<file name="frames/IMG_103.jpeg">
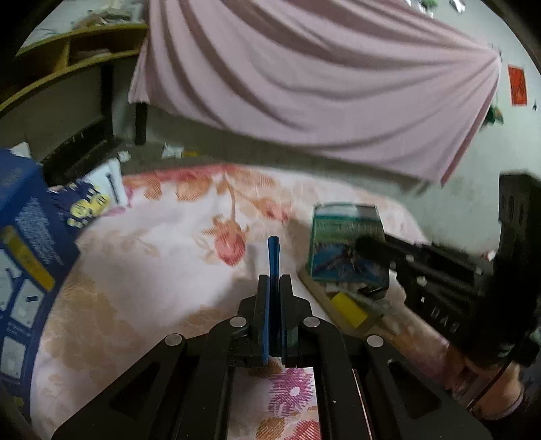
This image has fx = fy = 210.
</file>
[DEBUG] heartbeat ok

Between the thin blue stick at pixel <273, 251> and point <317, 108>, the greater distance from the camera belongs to point <317, 108>.
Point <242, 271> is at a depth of 5.4 in.
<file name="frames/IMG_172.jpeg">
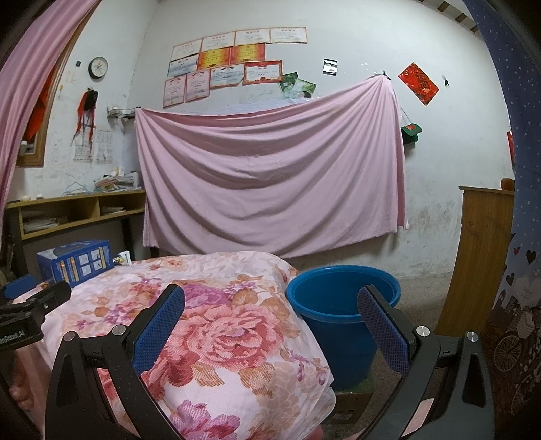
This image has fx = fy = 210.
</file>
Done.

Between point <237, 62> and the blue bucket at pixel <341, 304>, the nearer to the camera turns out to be the blue bucket at pixel <341, 304>.
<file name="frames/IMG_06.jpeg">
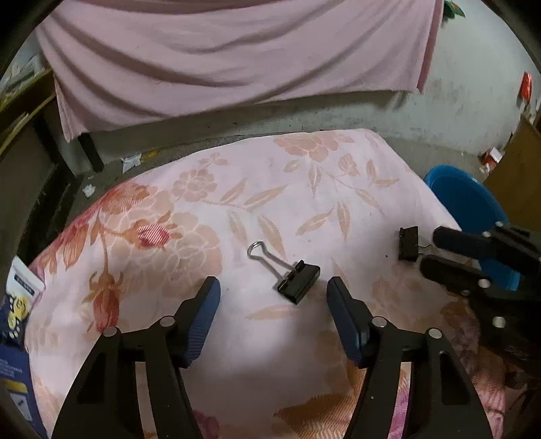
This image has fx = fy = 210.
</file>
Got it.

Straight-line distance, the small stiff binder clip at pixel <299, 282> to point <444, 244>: 4.2 in.
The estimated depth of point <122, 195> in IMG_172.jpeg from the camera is 45.3 in.
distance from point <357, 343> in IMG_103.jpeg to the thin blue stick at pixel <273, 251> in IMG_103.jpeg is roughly 3.1 in
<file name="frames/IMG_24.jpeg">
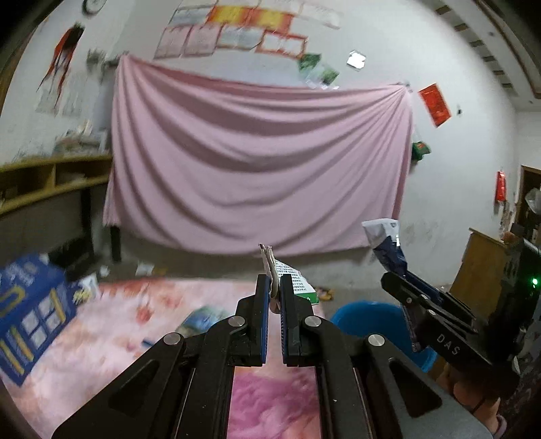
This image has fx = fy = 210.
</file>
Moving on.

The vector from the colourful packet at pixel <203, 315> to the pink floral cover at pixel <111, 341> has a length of 5.7 in.
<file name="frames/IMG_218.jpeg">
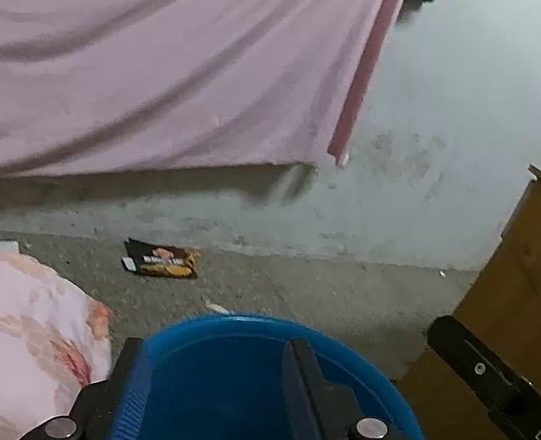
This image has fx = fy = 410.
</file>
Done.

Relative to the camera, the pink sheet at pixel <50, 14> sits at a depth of 28.1 in.
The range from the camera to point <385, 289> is 62.2 in.
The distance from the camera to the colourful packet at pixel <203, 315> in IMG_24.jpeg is 10.9 in.
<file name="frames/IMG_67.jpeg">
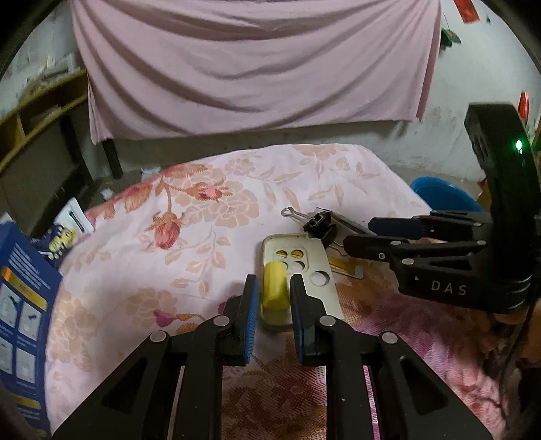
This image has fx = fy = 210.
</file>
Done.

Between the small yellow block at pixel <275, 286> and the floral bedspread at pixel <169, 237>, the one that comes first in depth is the small yellow block.
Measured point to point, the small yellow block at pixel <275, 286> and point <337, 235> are 3.4 in apart.
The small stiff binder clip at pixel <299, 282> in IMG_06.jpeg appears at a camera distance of 4.5 in.
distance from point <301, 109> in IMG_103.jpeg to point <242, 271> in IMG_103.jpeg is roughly 33.8 in
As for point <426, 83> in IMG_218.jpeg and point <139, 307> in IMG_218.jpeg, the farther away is point <426, 83> in IMG_218.jpeg.
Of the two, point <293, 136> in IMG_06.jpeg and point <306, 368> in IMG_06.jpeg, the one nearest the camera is point <306, 368> in IMG_06.jpeg.
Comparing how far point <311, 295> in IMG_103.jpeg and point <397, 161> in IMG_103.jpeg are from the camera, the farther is point <397, 161> in IMG_103.jpeg.
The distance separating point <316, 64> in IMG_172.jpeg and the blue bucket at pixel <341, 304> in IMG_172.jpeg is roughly 58.3 in.
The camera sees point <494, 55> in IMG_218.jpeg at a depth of 55.3 in.
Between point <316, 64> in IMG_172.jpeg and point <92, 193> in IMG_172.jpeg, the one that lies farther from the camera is point <316, 64> in IMG_172.jpeg.
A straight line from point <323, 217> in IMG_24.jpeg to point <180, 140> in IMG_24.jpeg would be 34.1 in long.
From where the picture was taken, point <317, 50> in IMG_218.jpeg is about 40.2 in away.
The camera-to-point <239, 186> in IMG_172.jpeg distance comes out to 49.6 in.
